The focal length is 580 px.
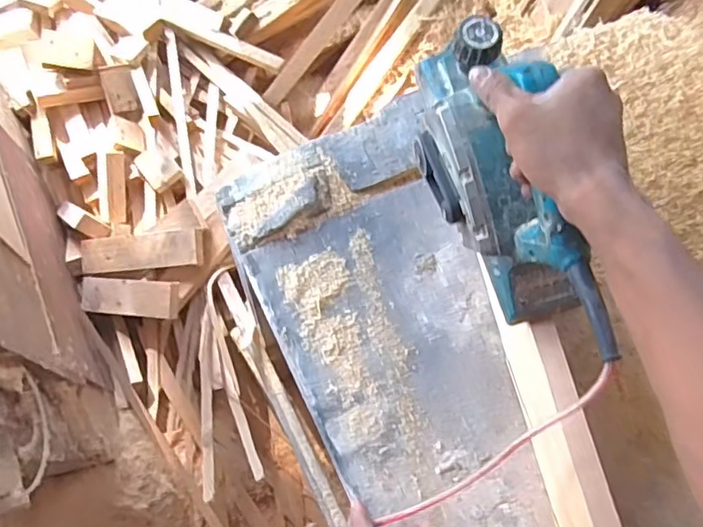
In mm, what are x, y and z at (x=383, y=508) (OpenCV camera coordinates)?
(30, 226, 532)

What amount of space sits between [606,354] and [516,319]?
0.101m

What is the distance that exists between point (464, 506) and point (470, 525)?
0.016m

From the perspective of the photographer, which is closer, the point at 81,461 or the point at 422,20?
the point at 81,461

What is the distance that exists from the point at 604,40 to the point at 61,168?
108.3 cm

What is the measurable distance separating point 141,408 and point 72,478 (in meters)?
0.182

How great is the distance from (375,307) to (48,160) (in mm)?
963

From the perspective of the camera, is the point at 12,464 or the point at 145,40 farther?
the point at 145,40

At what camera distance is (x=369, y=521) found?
510 mm

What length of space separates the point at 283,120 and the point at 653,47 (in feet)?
2.638

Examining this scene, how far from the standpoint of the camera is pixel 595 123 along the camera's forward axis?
0.372 metres

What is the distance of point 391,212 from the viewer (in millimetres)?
632

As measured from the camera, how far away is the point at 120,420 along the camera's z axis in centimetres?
107.4

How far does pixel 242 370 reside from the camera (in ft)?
3.649

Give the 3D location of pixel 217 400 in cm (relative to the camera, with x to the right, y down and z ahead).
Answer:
(-25.5, 26.0, 110.4)

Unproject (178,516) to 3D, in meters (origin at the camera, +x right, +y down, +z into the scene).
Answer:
(-0.309, 0.453, 1.035)

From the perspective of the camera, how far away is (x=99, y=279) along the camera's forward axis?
111.6cm

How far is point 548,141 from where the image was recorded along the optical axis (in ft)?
1.226

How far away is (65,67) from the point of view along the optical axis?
120.5 cm

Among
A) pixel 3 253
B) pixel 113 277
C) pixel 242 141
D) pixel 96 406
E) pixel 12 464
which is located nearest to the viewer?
pixel 12 464

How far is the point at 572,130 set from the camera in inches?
14.58

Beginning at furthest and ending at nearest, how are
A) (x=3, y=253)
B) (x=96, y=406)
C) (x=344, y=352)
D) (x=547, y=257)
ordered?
(x=96, y=406)
(x=3, y=253)
(x=344, y=352)
(x=547, y=257)

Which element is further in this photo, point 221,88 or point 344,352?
point 221,88
